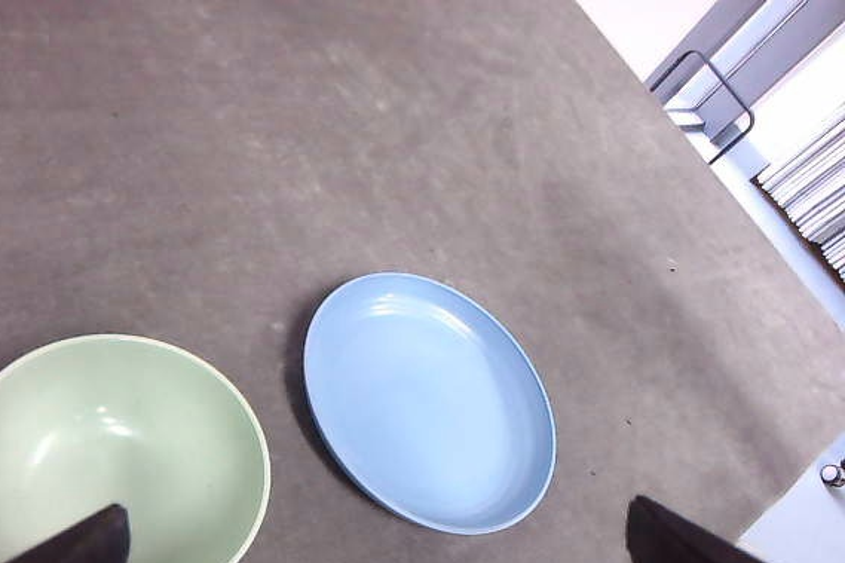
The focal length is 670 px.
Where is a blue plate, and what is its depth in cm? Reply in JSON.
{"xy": [431, 407], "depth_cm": 47.7}
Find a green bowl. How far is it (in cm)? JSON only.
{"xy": [94, 422], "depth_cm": 35.2}
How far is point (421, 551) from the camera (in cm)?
42.1
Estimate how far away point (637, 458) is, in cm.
56.6
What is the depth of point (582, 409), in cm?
56.7
